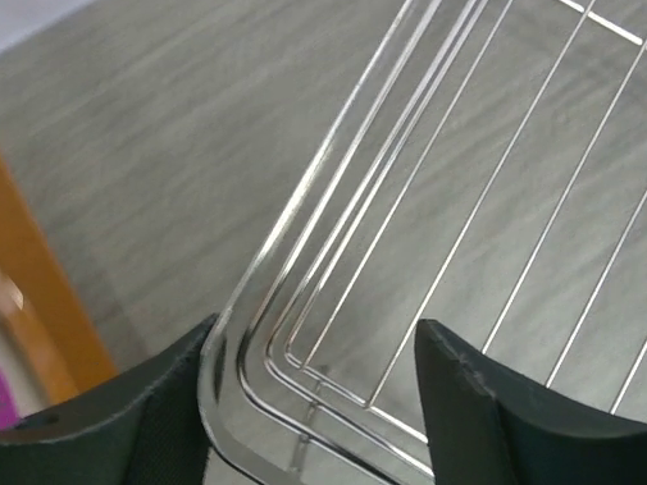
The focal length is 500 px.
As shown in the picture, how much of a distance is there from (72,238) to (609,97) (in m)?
0.260

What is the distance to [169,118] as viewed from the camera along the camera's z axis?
23.7 centimetres

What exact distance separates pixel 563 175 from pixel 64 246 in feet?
0.759

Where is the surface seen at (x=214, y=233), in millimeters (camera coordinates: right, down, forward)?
(-49, -4, 229)

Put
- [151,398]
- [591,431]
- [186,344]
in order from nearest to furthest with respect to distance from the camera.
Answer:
[591,431] < [151,398] < [186,344]

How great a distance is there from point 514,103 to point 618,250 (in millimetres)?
84

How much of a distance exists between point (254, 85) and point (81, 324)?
0.133 meters

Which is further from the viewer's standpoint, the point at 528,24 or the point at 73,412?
the point at 528,24

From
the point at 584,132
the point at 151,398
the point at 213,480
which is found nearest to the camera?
the point at 151,398

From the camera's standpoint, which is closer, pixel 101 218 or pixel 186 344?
pixel 186 344

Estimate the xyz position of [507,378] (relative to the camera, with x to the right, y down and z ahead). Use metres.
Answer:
(0.036, 0.026, 0.095)

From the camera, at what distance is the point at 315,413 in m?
0.219

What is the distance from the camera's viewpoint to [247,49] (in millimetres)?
241

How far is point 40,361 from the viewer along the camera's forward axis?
0.181 m

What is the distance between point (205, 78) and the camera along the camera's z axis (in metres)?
0.239

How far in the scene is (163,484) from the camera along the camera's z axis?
0.088 metres

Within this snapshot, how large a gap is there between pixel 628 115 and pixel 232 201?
0.630 feet

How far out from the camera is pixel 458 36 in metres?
0.242

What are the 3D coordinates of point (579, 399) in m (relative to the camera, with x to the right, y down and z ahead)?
(0.116, 0.071, 0.220)

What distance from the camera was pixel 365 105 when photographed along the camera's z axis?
23.7 centimetres

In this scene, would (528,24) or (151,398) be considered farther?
(528,24)

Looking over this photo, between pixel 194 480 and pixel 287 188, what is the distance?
0.146 m

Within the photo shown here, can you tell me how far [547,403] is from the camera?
8.1cm
